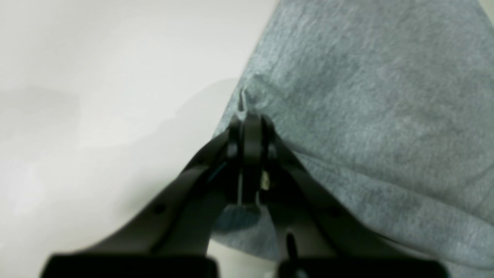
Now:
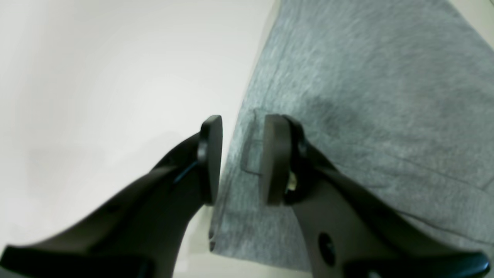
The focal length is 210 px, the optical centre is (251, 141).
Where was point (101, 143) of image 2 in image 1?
[64, 82]
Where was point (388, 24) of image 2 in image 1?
out of view
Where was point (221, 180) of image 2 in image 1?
hidden
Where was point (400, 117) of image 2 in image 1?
[423, 92]
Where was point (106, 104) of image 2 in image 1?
[71, 25]
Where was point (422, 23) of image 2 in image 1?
out of view
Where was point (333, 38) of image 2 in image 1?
out of view
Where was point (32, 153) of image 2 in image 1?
out of view
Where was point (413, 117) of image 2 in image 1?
[435, 94]
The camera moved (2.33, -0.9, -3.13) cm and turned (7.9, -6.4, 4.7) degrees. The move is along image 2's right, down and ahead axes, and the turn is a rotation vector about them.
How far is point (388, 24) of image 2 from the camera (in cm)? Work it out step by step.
Match in image 1: out of view, so can't triangulate
Depth by eye ≈ 20.4 cm
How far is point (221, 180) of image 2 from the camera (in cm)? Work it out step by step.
Match in image 1: hidden, so can't triangulate
Depth by eye ≈ 16.3 cm
